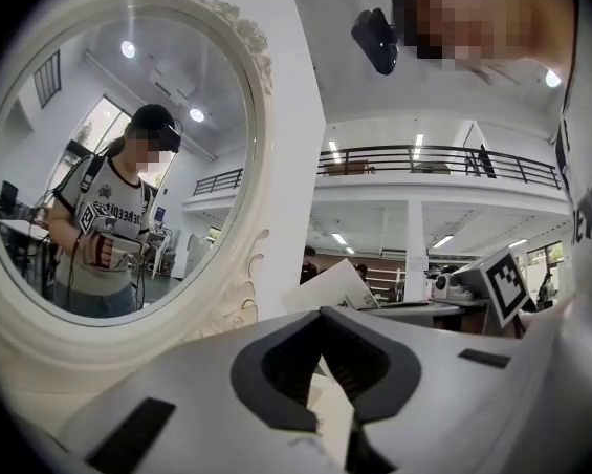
**what is distance of the point at (240, 273) to the camera
Give it in centimetres.**
32 centimeters.

**So how far away from us is the point at (221, 289) in this picture? Give it in centimetres.**
28 centimeters.

**Order the point at (318, 187) and the point at (228, 346) by distance to the camera: which is closest?**
The point at (228, 346).

